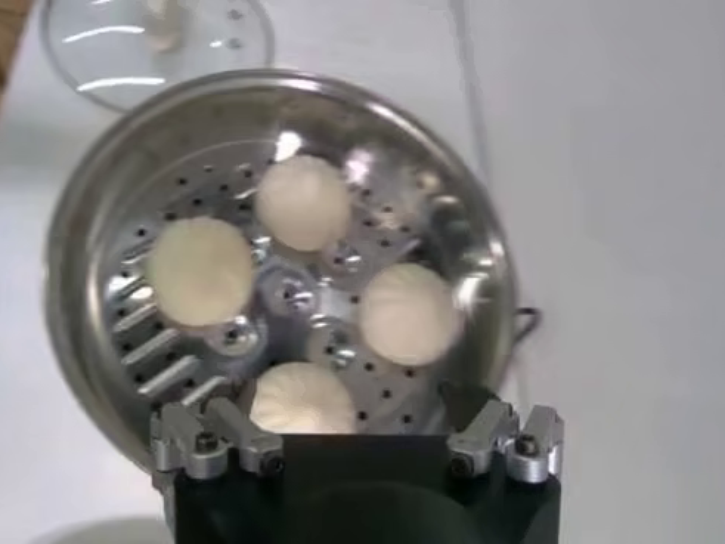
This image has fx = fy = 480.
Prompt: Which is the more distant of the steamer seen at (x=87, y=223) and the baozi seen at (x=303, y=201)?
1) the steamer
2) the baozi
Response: 2) the baozi

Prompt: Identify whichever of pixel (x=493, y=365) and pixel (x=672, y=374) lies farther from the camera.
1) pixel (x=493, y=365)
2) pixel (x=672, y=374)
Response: 2) pixel (x=672, y=374)

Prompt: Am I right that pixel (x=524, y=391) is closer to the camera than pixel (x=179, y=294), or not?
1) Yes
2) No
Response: 2) No

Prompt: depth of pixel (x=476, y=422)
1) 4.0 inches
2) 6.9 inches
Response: 2) 6.9 inches

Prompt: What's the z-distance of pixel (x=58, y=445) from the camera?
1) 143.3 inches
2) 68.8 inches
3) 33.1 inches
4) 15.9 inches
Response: 4) 15.9 inches

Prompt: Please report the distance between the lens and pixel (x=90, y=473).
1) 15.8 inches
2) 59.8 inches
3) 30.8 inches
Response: 1) 15.8 inches

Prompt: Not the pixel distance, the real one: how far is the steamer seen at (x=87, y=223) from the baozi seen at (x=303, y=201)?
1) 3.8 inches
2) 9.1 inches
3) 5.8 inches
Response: 3) 5.8 inches

